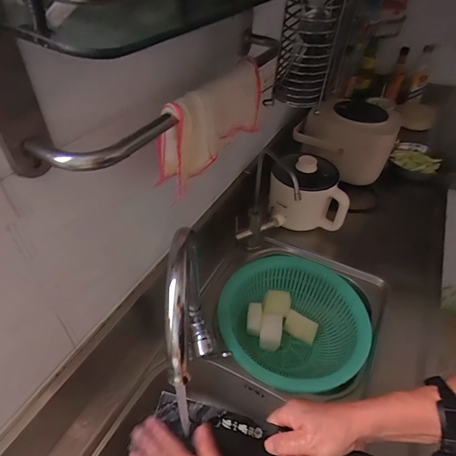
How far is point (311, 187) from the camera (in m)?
0.809
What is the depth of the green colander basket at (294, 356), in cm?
75.7
